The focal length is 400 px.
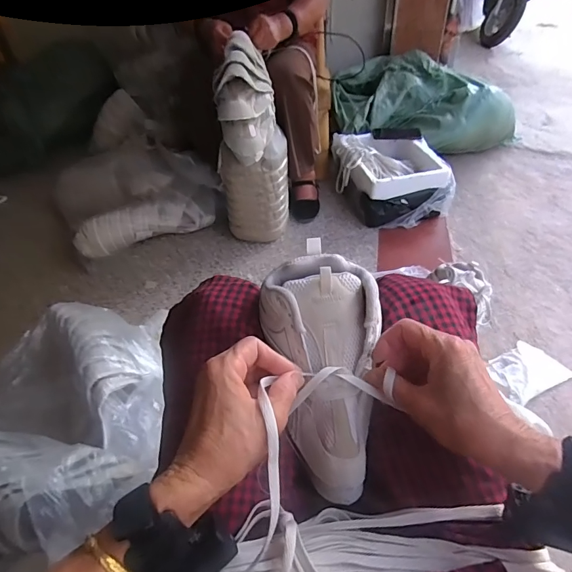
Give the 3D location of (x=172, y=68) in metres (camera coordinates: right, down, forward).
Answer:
(-0.441, -0.842, 1.548)

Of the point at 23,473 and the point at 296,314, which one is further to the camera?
the point at 23,473

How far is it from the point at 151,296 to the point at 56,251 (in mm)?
423

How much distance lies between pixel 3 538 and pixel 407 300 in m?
0.668

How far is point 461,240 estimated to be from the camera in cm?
121.0

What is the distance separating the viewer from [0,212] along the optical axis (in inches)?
57.18

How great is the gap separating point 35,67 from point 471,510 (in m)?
2.078

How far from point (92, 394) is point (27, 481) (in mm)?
173

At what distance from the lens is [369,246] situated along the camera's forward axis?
1.210m

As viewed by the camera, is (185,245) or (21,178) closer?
(185,245)

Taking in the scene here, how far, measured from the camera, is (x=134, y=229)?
3.935 ft

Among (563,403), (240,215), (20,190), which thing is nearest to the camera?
(563,403)

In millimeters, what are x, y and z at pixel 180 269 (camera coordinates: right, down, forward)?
(-313, -49, 1180)

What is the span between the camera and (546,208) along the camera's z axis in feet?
4.530

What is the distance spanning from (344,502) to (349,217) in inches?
41.72

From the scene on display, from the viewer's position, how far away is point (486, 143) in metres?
1.509

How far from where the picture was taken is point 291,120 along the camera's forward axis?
3.653ft

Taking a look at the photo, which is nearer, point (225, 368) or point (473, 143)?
point (225, 368)

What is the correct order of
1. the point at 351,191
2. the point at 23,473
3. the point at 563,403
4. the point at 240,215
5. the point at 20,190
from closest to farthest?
the point at 23,473
the point at 563,403
the point at 240,215
the point at 351,191
the point at 20,190

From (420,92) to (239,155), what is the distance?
894 millimetres

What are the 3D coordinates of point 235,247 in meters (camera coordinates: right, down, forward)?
(-0.158, -0.119, 1.239)

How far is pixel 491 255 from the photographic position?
3.942 ft

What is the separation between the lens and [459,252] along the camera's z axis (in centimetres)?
116.3
